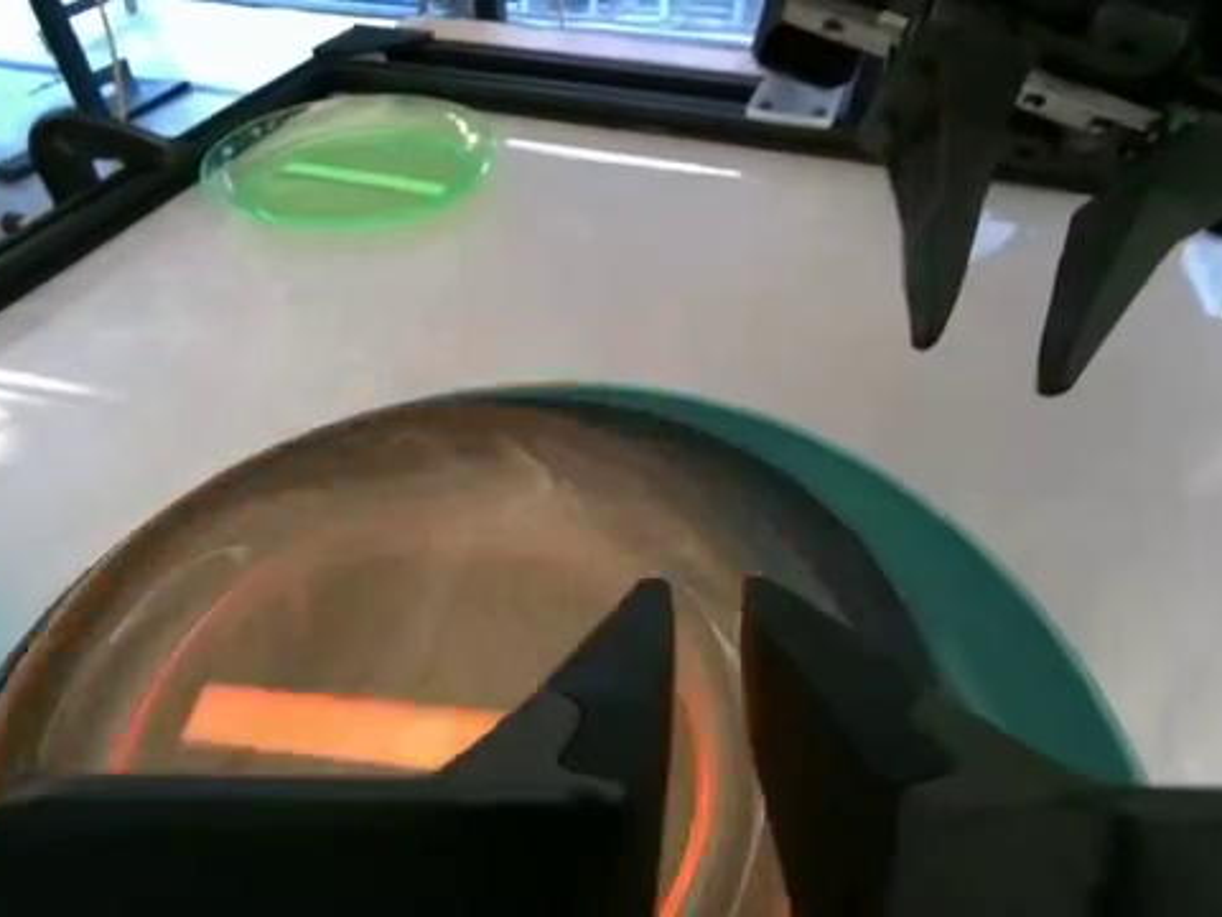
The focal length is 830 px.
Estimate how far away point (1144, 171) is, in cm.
22.2
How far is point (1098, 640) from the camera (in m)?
0.245
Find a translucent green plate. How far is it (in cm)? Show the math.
Pixel: (350, 161)
Opposite edges: (201, 169), (491, 156)
Span in pixels = √((491 − 201)² + (169 − 156)²) = 290 px
Physical span ≈ 15.7 cm
Depth = focal length × physical span ÷ span in pixels = 830 × 15.7 ÷ 290 = 44.9 cm
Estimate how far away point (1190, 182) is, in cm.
21.4
